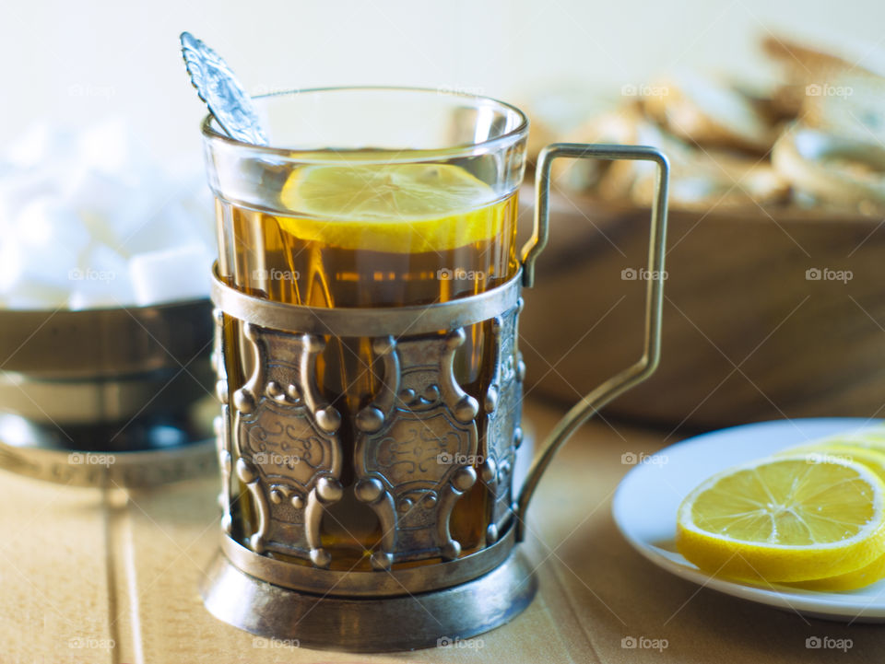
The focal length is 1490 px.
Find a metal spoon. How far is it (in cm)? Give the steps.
Position in the image: (221, 92)
Opposite edges: (182, 32), (258, 145)
Span in pixels = √((258 − 182)² + (145 − 32)²) = 136 px
Real span ≈ 3.1 cm
Distance = focal length × real span ÷ span in pixels = 1490 × 3.1 ÷ 136 = 34.0 cm
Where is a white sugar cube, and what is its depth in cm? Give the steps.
Position in the image: (171, 274)
Opposite edges: (132, 282), (210, 266)
Span in pixels = √((210 − 132)² + (282 − 266)²) = 80 px
Real span ≈ 2.2 cm
Distance = focal length × real span ÷ span in pixels = 1490 × 2.2 ÷ 80 = 41.0 cm
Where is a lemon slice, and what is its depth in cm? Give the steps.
Position in the image: (391, 207)
Opposite edges: (282, 203), (503, 211)
Span in pixels = √((503 − 282)² + (211 − 203)²) = 221 px
Real span ≈ 4.8 cm
Distance = focal length × real span ÷ span in pixels = 1490 × 4.8 ÷ 221 = 32.4 cm
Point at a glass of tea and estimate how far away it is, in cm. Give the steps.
Position in the image: (378, 345)
Opposite edges: (364, 645), (396, 92)
Span in pixels = √((396 − 364)² + (645 − 92)²) = 554 px
Real span ≈ 12.6 cm
Distance = focal length × real span ÷ span in pixels = 1490 × 12.6 ÷ 554 = 33.9 cm
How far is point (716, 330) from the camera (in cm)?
44.4
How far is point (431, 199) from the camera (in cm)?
32.6
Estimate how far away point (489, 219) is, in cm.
33.8
